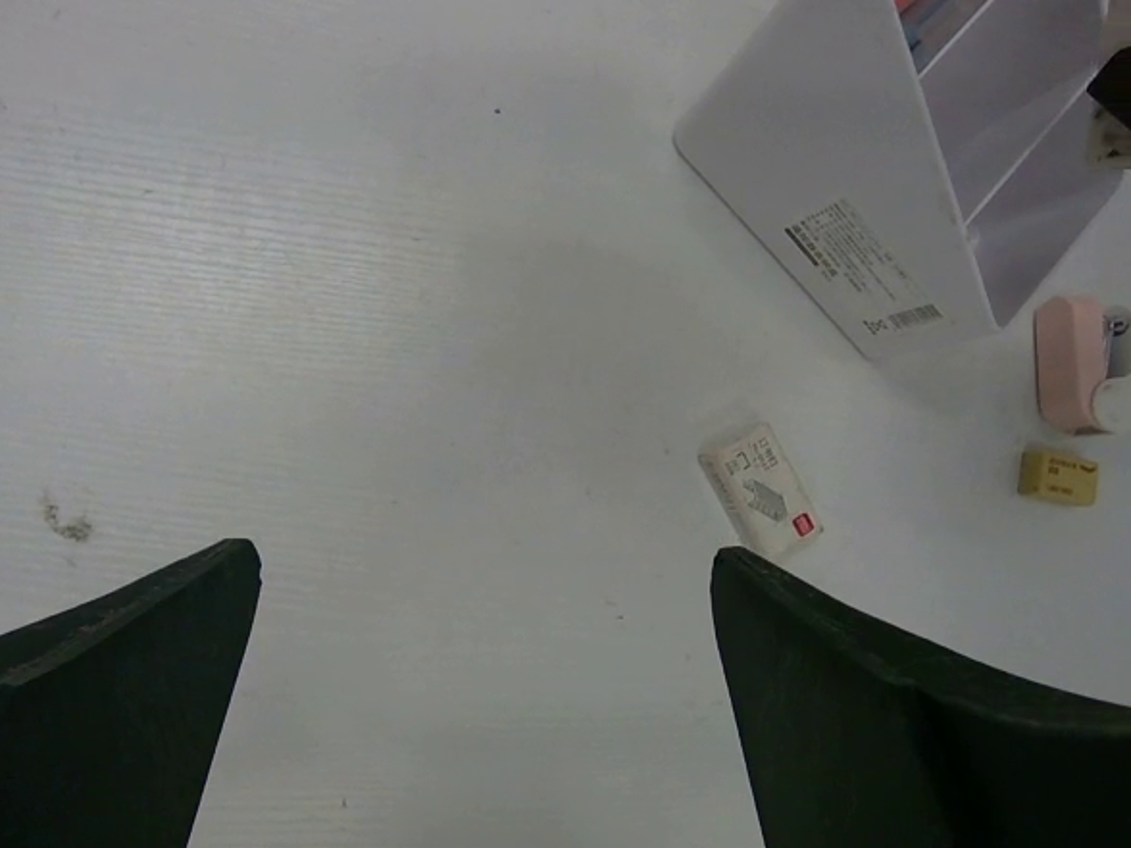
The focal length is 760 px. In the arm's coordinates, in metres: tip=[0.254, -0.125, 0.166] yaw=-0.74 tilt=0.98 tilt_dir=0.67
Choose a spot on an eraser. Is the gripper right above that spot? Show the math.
Eraser: pixel (749, 470)
Where the gripper would land: (401, 543)
Offset right in the image ≈ 0.141 m
Offset up in the image ≈ 0.031 m
Image right, in the arm's axes = (cos(yaw), sin(yaw)) = (cos(-0.74), sin(-0.74)) = (0.738, -0.674)
Image up, in the arm's axes = (-sin(yaw), cos(yaw)) = (0.674, 0.738)
Move = offset right · image right + offset up · image up = 0.141 · (0.738, -0.674) + 0.031 · (0.674, 0.738) = (0.125, -0.072) m
Target = tip + move = (0.254, -0.125) + (0.125, -0.072) = (0.379, -0.197) m
Length of the move = √(0.125² + (-0.072)²) = 0.144 m
Lined up (within 0.02 m)? 0.144 ≥ 0.02, so no
